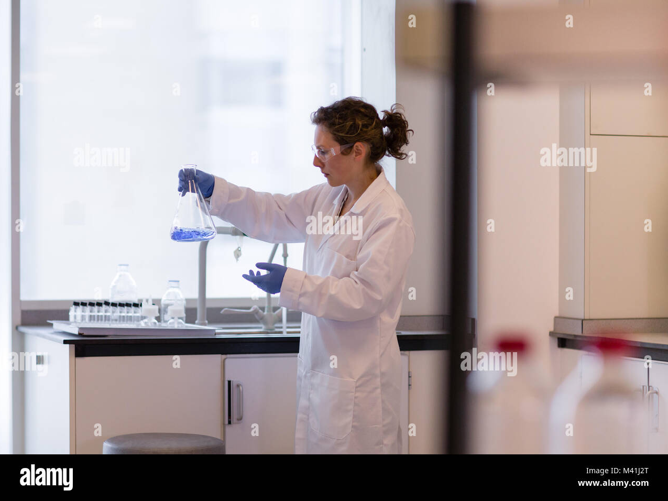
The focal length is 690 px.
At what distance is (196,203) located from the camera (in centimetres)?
156

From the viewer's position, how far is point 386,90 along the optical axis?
2.32 m

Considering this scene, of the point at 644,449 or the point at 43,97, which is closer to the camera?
the point at 644,449

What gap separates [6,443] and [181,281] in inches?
31.6

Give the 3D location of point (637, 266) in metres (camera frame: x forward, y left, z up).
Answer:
(2.16, -0.95, -0.05)

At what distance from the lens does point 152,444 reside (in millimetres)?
1492

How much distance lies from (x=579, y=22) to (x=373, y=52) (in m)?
2.30

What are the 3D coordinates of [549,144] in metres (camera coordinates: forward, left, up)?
(2.30, -0.72, 0.35)

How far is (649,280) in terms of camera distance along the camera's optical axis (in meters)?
2.13

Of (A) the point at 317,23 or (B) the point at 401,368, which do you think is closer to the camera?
(B) the point at 401,368

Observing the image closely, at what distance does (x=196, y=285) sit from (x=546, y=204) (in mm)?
1276

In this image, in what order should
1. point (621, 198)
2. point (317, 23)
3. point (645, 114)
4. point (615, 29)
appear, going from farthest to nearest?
1. point (317, 23)
2. point (621, 198)
3. point (645, 114)
4. point (615, 29)

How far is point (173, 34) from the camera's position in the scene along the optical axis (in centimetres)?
254

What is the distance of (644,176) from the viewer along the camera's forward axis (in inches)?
87.8

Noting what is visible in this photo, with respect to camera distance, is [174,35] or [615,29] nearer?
[615,29]

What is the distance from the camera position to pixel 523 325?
228 cm

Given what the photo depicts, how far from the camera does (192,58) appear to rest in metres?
2.56

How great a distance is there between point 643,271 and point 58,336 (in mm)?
1767

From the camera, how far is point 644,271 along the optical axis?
2.16 meters

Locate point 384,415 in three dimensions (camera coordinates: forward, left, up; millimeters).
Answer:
(1551, -114, -370)

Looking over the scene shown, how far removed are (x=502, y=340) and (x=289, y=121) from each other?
4.63ft

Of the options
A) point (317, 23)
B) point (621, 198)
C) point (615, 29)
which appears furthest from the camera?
point (317, 23)

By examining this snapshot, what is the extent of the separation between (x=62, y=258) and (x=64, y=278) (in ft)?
0.23
